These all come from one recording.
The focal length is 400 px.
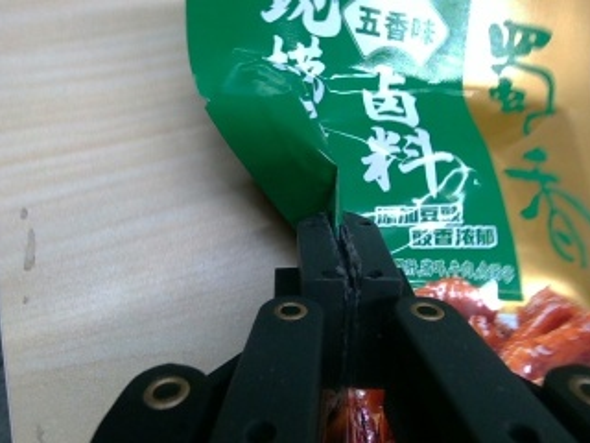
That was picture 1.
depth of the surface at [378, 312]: 79 mm.
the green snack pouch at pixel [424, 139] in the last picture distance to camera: 134 mm.
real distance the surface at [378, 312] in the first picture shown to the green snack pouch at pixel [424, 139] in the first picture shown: 77 mm.
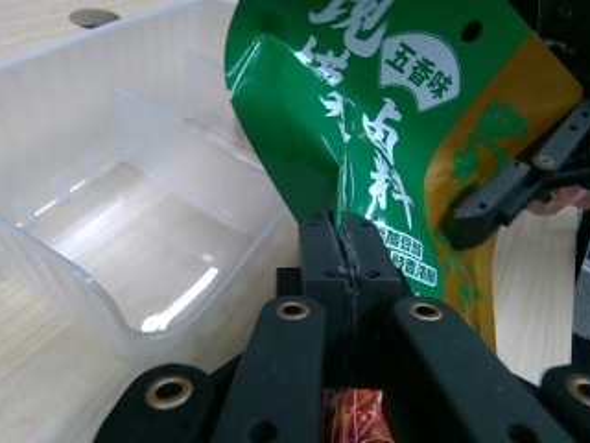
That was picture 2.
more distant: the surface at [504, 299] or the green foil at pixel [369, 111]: The surface at [504, 299].
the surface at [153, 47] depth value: 274 mm.
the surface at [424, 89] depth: 162 mm.
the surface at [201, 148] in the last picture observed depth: 242 mm.
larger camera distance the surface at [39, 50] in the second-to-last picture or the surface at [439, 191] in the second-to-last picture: The surface at [39, 50] in the second-to-last picture.
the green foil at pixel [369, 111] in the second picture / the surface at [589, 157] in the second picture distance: 94 mm.
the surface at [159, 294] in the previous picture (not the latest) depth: 120 mm.
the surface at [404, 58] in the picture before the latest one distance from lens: 140 mm.
